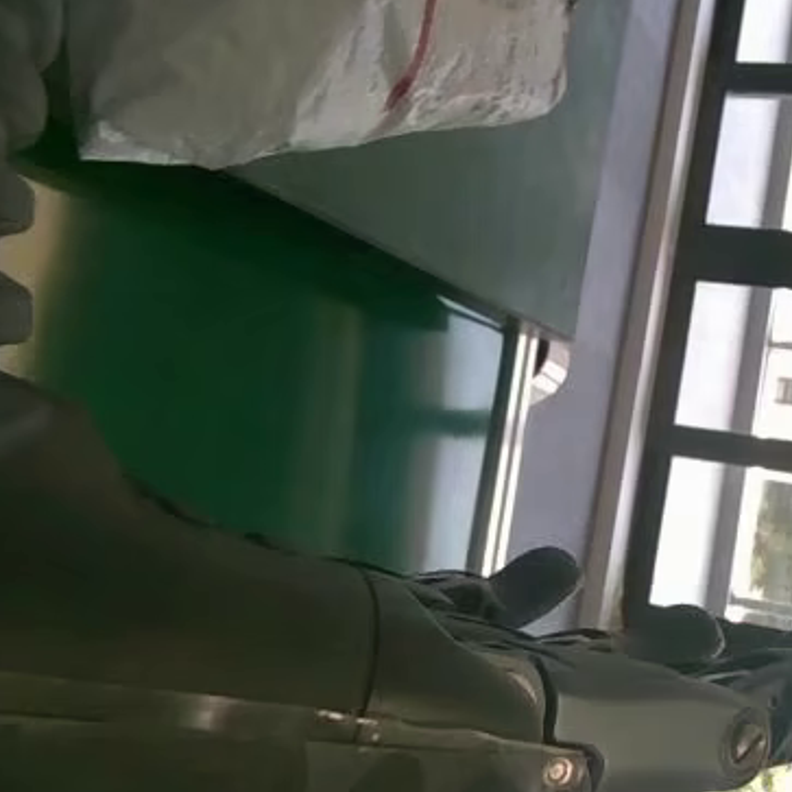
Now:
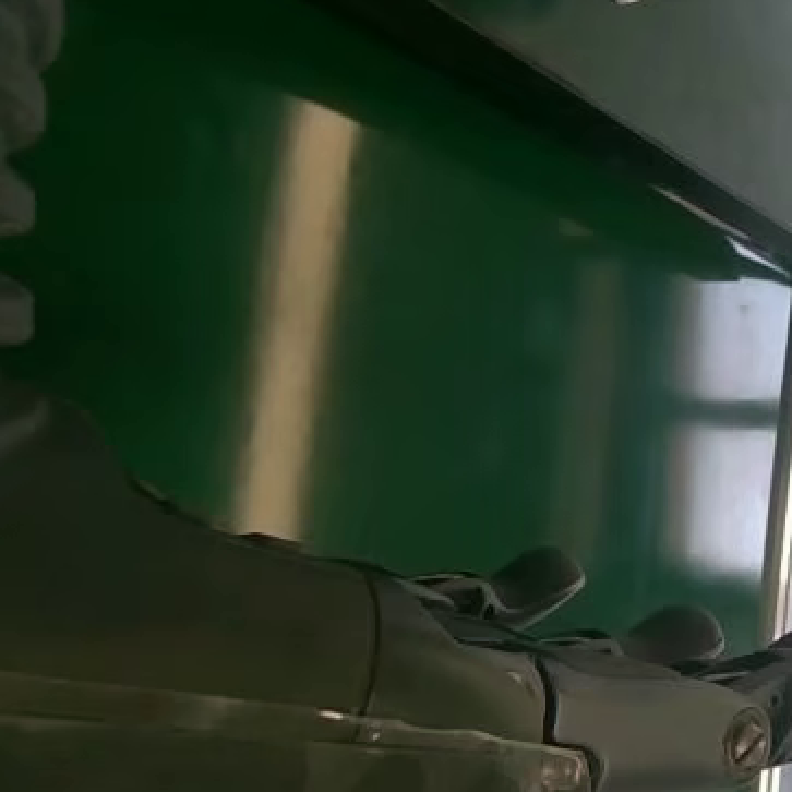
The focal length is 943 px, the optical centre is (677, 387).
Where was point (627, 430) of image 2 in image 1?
[304, 496]
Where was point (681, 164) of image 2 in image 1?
[364, 234]
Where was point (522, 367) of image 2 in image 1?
[171, 441]
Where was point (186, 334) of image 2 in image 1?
out of view
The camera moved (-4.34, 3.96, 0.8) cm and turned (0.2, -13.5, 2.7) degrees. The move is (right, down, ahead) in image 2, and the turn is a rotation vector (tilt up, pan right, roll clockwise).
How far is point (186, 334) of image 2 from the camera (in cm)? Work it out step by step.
Match in image 1: out of view, so can't triangulate
Estimated depth ≈ 27.7 cm
